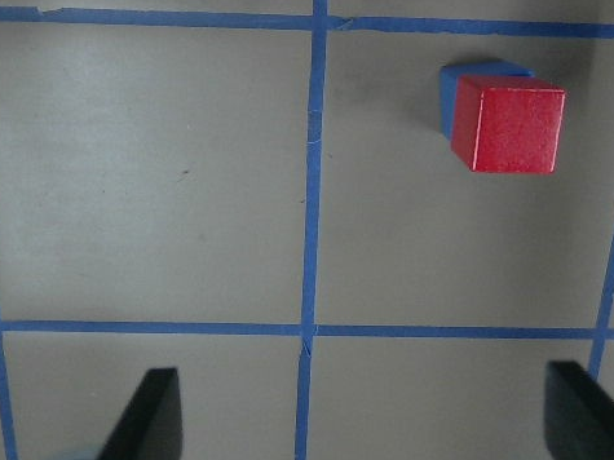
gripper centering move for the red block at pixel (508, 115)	right: 4 inches, up: 2 inches
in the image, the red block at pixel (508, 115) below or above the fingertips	above
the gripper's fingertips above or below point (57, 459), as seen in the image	above
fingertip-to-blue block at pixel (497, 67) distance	11 inches
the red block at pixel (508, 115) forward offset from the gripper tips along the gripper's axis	7 inches
